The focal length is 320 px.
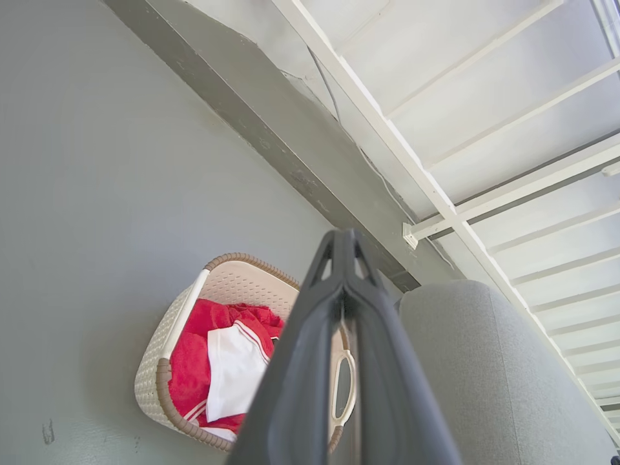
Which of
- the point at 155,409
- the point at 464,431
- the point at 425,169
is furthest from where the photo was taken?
the point at 425,169

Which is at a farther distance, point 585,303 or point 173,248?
point 585,303

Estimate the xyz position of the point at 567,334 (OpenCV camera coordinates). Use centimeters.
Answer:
(99.7, 39.7, 114.9)

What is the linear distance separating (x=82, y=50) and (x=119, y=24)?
0.410 feet

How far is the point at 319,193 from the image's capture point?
2.653 feet

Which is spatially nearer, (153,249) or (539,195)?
(153,249)

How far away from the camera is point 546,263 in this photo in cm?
102.1

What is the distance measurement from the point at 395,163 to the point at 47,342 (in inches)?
38.78

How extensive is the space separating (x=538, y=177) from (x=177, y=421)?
3.031 ft

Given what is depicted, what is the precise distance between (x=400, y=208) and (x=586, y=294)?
715mm

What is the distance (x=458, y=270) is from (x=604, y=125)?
27.34 inches

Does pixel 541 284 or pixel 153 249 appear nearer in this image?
pixel 153 249

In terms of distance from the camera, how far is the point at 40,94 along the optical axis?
46.9 cm

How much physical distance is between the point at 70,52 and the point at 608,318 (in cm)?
167.7

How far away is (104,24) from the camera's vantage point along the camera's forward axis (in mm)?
590

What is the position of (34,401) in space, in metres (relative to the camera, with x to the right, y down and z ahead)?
(-0.302, 0.186, 0.352)

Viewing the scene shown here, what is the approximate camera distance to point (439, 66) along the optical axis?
0.861 m

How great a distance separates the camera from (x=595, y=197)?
92.3cm

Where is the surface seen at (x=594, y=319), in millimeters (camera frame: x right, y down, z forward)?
(1053, 325, 1083)

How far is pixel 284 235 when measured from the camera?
2.381 feet

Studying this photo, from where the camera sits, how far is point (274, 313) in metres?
0.558

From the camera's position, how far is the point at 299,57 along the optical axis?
877mm

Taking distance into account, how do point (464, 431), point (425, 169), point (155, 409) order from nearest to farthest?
point (155, 409)
point (464, 431)
point (425, 169)
